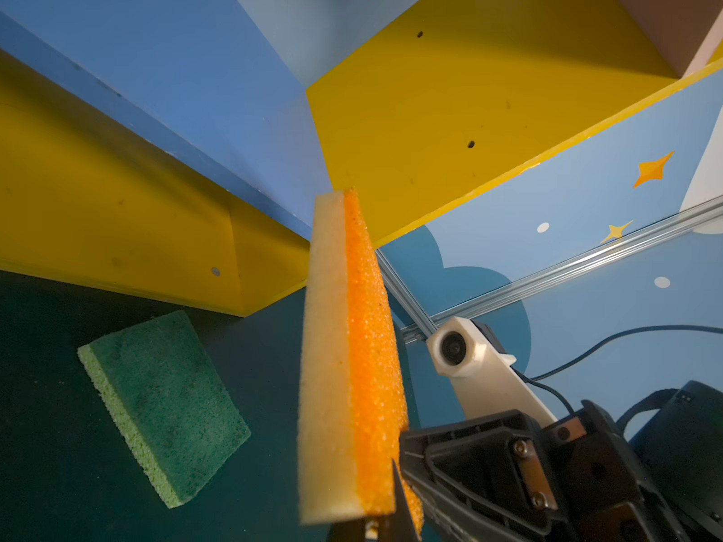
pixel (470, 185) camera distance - 24.8 cm
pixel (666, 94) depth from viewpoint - 21.2 cm
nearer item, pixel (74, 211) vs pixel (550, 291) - Pixel (74, 211)
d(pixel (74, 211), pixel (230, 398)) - 16.6 cm
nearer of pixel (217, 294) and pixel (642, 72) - Pixel (642, 72)
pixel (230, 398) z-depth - 24.9 cm
